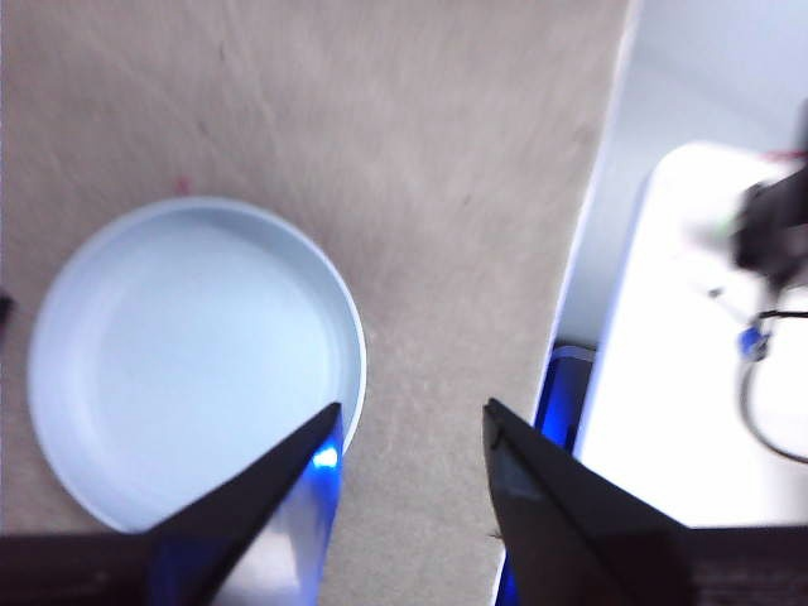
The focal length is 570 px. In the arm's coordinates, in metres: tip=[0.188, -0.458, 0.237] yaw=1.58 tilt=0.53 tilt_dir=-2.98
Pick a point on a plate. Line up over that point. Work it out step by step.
Plate: pixel (197, 328)
Where the gripper would land: (447, 407)
Offset right in the picture: about -0.156 m
Offset up in the picture: about 0.051 m
Picture right, in the arm's axes = (cos(yaw), sin(yaw)) = (cos(1.58), sin(1.58)) = (-0.009, 1.000)
Picture up, in the arm's axes = (-sin(yaw), cos(yaw)) = (-1.000, -0.009)
Move = offset right * picture right + offset up * picture up = -0.156 * (-0.009, 1.000) + 0.051 * (-1.000, -0.009) = (-0.050, -0.156) m
New position = tip + move = (0.188, -0.458) + (-0.050, -0.156) = (0.138, -0.614) m
Distance to move = sqrt((-0.050)^2 + (-0.156)^2) = 0.164 m
Lined up to begin with (within 0.02 m)? 0.164 >= 0.02, so no
